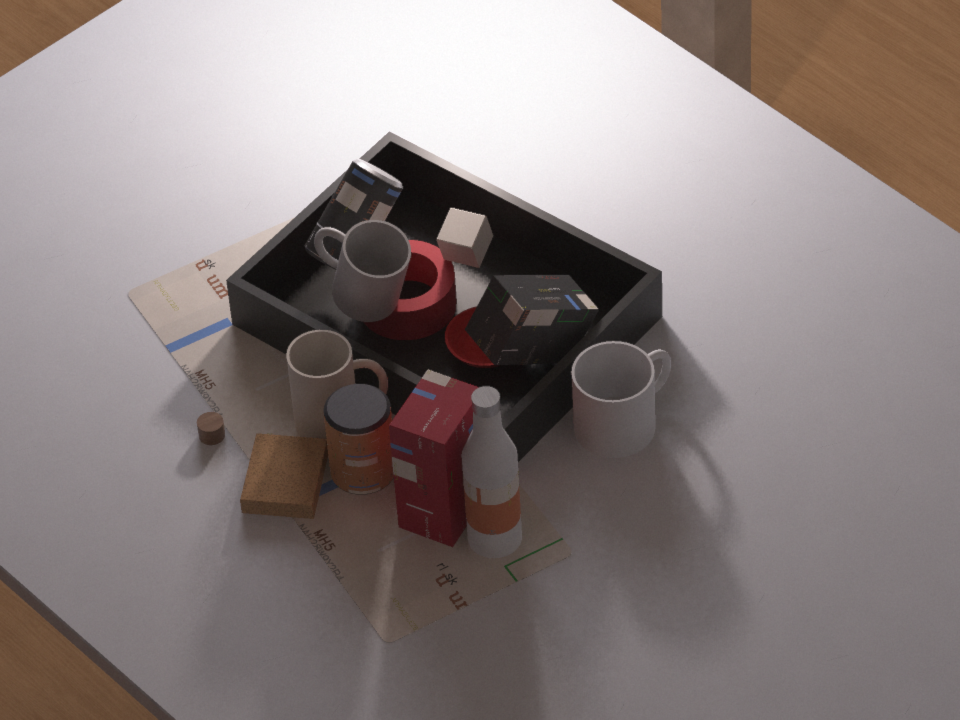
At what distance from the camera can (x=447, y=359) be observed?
443.4 cm

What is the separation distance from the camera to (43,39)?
19.917 ft

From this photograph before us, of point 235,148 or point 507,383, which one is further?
point 235,148

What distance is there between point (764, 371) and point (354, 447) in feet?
1.630

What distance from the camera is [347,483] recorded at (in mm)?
4292

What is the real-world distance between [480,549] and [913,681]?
49.7 cm

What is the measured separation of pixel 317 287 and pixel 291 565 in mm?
418

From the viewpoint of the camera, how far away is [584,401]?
14.033 ft

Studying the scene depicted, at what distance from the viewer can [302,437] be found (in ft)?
14.225

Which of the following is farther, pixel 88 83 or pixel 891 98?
pixel 891 98

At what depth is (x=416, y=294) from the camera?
4506 mm

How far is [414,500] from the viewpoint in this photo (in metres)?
4.219

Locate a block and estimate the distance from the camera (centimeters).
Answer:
[464,237], 443.2 centimeters

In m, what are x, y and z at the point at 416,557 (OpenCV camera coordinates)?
(-0.070, 0.217, 4.240)

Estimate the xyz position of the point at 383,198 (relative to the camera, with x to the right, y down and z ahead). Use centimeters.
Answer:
(-11.1, -18.5, 443.2)

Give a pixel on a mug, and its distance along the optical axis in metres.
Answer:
(616, 397), 4.383 metres

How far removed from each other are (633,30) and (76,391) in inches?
34.38

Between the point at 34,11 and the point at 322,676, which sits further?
the point at 34,11

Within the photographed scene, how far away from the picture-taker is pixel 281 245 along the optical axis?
448.0 cm
